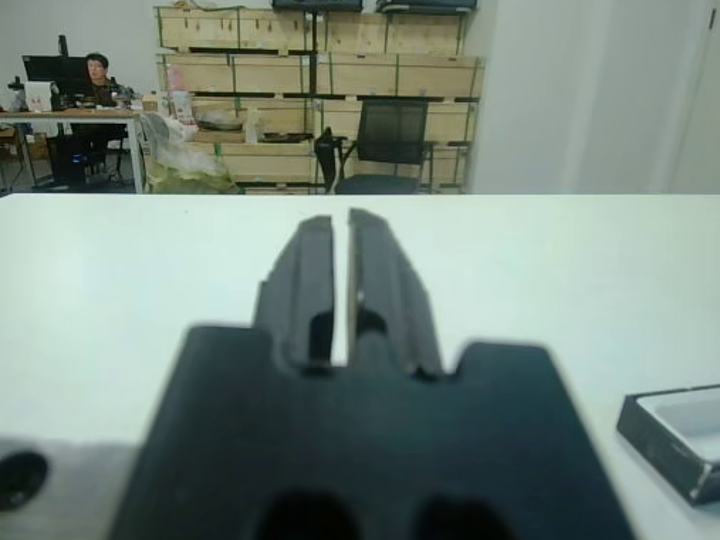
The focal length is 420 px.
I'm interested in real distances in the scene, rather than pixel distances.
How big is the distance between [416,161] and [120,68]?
8.719 feet

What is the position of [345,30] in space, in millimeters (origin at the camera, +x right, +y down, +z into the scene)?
(-85, -1431, 2455)

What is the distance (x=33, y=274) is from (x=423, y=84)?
92.12 inches

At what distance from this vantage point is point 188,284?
14.31 inches

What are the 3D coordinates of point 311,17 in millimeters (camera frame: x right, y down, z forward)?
(-278, -1456, 2362)

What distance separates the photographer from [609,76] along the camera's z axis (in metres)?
2.401

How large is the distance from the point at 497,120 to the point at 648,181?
1075mm

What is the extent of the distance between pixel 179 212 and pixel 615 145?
275.2 centimetres

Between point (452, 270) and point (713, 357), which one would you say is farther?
point (452, 270)

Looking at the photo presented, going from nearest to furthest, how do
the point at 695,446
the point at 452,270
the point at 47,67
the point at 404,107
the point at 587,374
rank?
the point at 695,446, the point at 587,374, the point at 452,270, the point at 404,107, the point at 47,67

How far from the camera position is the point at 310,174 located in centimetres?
230.4

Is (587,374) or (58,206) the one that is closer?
(587,374)

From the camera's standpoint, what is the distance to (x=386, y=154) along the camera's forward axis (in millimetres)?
2163

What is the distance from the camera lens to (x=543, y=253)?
1.513ft

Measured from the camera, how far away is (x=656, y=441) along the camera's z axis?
198 millimetres

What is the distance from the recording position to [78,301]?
0.329 m

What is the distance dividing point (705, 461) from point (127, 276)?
16.33 inches

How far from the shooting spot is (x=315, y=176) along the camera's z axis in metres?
2.313

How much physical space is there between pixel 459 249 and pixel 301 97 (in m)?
2.131

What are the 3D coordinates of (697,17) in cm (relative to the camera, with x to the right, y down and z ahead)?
(189.8, -141.5, 231.9)

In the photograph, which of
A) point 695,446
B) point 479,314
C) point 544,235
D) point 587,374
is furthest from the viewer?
point 544,235

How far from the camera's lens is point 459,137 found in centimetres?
247.5

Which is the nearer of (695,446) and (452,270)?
(695,446)
